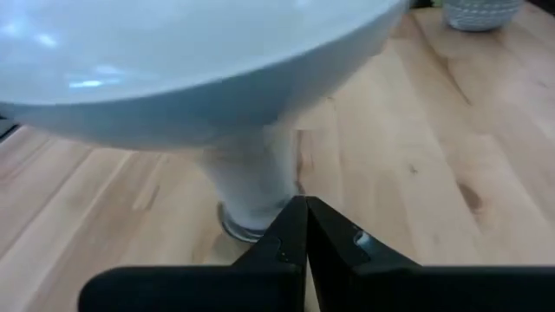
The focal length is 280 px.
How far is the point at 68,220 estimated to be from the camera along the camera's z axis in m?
0.234

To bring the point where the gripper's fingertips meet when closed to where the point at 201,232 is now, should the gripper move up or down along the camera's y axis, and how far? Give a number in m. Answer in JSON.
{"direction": "down", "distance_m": 0.037}

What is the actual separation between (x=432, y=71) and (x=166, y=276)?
37.1 centimetres

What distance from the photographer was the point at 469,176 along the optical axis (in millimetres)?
215

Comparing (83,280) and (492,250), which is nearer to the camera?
(492,250)

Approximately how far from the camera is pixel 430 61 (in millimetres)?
344

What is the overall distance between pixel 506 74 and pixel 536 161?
0.139m

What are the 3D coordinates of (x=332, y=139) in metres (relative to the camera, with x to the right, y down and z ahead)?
(0.051, -0.018, 0.266)

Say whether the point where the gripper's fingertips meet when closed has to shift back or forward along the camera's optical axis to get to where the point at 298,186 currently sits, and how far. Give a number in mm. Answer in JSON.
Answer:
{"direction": "forward", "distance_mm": 121}

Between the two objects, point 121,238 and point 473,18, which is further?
point 473,18

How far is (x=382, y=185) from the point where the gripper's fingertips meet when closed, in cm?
13.1

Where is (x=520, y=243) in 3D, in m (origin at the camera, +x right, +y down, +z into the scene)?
(0.150, 0.052, 0.174)

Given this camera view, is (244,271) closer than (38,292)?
Yes

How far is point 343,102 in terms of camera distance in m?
0.306

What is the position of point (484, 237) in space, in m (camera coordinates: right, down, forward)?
(0.132, 0.051, 0.179)

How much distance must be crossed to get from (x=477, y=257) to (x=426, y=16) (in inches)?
16.25

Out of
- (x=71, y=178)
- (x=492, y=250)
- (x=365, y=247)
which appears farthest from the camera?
(x=71, y=178)

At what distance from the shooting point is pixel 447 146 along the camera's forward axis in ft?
0.789

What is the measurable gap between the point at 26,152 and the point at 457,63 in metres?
0.508

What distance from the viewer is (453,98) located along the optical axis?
287mm

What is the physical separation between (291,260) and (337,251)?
0.012m

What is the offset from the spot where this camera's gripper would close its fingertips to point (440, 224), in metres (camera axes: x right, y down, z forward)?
(0.098, 0.026, 0.080)

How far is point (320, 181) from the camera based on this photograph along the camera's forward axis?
231 mm

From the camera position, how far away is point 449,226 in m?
0.187

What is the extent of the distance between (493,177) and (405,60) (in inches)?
7.85

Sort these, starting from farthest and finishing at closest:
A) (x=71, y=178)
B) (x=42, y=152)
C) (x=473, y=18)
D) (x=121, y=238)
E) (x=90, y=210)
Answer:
(x=473, y=18), (x=42, y=152), (x=71, y=178), (x=90, y=210), (x=121, y=238)

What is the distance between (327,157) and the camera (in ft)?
0.819
